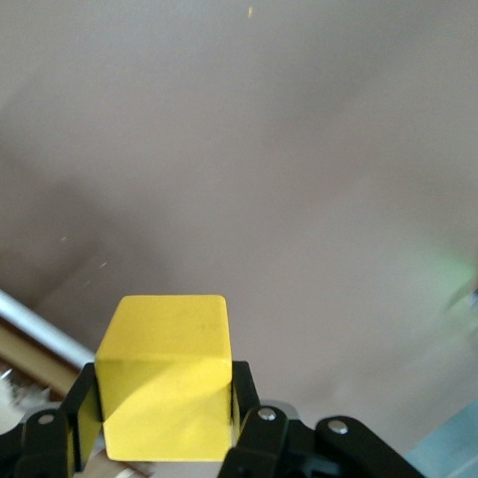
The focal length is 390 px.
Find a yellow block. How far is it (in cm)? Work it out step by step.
Position in the image: (163, 356)
Edge pixels: (98, 378), (231, 378)
Size in pixels = 231 - 98 = 133 px
Real size: about 4.9 cm
Distance = focal length * real size / size in pixels = 390 * 4.9 / 133 = 14.4 cm
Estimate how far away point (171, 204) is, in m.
0.449
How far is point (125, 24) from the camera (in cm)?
37.4
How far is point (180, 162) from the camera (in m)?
0.432
